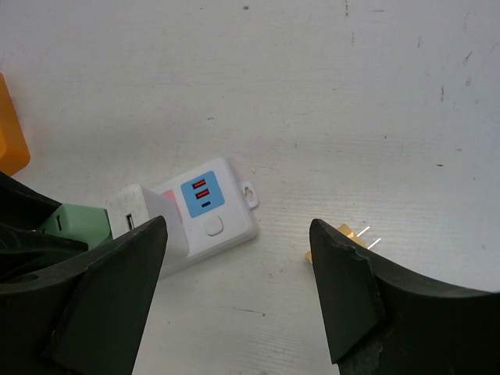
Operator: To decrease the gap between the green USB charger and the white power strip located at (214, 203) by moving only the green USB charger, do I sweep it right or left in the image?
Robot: right
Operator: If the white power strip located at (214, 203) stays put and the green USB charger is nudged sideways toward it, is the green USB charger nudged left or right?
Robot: right
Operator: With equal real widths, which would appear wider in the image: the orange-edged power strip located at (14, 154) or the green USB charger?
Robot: the green USB charger
